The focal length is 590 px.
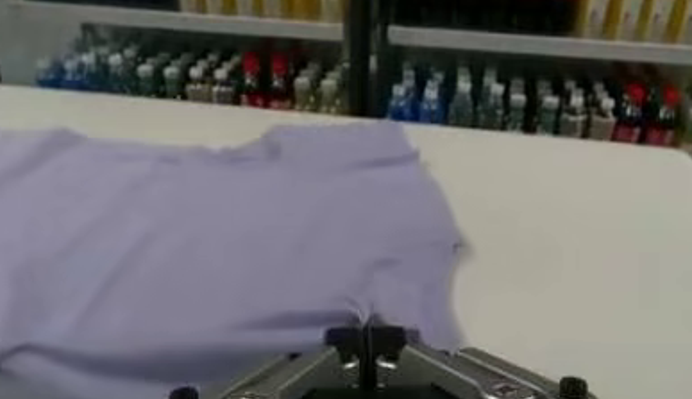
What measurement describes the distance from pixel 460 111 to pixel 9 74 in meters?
1.201

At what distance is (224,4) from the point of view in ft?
4.981

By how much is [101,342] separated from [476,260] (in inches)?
11.03

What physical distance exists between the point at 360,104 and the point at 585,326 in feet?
3.703

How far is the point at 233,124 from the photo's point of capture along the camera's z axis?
0.711 meters

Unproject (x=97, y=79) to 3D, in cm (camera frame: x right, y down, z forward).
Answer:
(-66.4, -31.8, 165.6)

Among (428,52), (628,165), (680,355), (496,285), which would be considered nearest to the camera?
(680,355)

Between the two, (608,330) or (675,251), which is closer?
(608,330)

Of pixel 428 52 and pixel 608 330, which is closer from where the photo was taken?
pixel 608 330

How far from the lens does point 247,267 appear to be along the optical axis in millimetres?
457

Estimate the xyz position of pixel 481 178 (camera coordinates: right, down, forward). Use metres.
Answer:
(0.139, -0.021, 0.601)

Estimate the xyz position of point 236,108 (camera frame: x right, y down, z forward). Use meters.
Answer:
(-0.133, -0.111, 0.752)

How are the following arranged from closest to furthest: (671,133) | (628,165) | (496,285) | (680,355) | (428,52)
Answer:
(680,355)
(496,285)
(628,165)
(671,133)
(428,52)

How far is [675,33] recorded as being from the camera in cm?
134.2

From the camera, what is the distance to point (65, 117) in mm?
718

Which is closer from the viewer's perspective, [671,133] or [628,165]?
[628,165]

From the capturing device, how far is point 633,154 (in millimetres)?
653

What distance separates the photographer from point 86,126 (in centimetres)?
69.9

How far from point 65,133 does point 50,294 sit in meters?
0.291

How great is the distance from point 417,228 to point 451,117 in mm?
1038

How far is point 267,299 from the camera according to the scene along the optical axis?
419 millimetres

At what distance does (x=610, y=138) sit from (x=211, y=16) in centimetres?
103.2

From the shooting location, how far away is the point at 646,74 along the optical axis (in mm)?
1532
